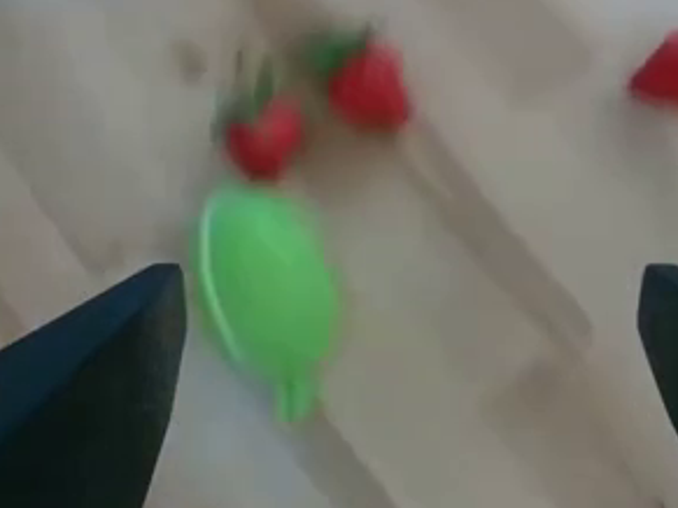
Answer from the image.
Query: When sorting by increasing size, is it an error if the red fruit at column 264, row 138 comes later than the lime-green oval fruit at column 269, row 290?
Result: Yes
Query: Suppose a gap were cut just big enough for the lime-green oval fruit at column 269, row 290 to drop through. Could the red fruit at column 264, row 138 be dropped through it?
Result: Yes
